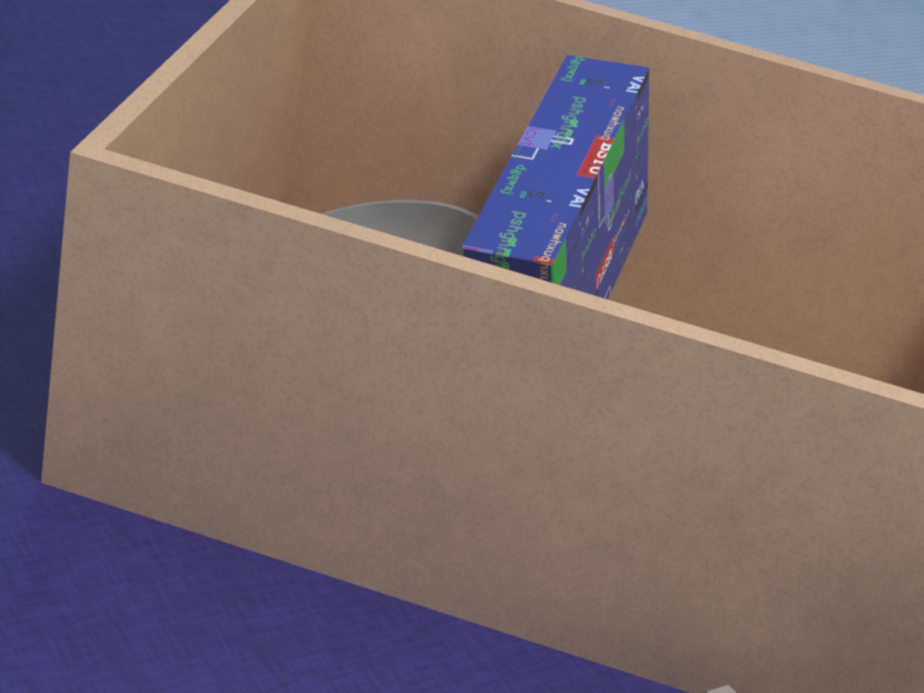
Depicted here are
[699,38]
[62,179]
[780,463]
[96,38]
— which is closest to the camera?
[780,463]

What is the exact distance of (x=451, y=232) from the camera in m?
1.073

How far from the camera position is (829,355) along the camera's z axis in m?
1.135

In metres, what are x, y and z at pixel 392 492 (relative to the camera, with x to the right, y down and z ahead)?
(-0.030, 0.062, 0.895)

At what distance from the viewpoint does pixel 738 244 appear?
1.117 m

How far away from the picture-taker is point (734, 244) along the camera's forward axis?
44.03 inches

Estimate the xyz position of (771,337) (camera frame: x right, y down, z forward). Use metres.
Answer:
(0.168, -0.005, 1.140)

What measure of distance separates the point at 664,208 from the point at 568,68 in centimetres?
11.6

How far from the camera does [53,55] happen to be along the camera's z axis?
1302mm

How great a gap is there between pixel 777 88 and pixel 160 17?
480mm

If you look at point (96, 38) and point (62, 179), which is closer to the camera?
point (62, 179)

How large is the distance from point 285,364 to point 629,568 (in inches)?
6.62

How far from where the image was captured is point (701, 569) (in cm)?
87.1

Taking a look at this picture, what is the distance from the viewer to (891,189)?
1079 millimetres

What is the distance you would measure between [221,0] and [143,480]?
1.865 ft

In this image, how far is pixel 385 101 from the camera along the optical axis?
113.3cm

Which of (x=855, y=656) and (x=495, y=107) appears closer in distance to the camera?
(x=855, y=656)
